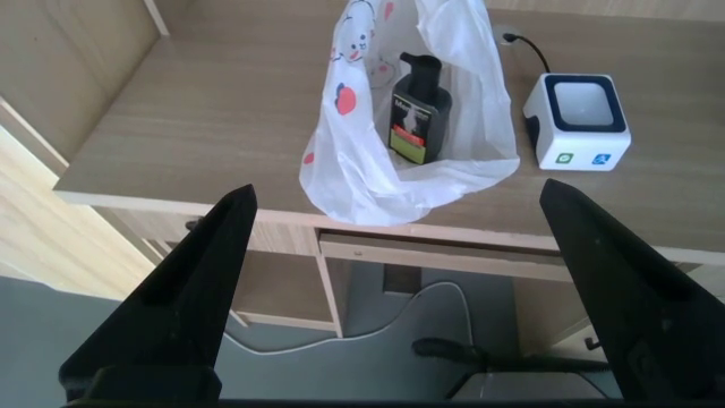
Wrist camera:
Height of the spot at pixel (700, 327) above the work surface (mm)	305
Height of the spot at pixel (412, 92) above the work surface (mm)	107
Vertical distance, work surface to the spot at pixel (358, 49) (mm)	155
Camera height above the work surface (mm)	377
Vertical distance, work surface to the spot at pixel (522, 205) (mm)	0
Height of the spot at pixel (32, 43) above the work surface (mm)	106
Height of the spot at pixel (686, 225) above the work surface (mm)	0
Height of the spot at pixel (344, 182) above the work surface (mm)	72
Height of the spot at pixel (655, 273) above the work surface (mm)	299
